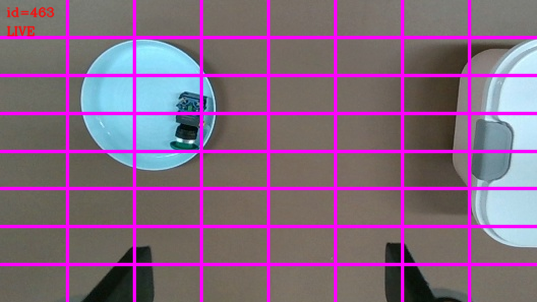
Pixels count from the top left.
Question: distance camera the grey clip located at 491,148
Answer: 41.3 cm

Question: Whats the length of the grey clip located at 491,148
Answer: 6.7 cm

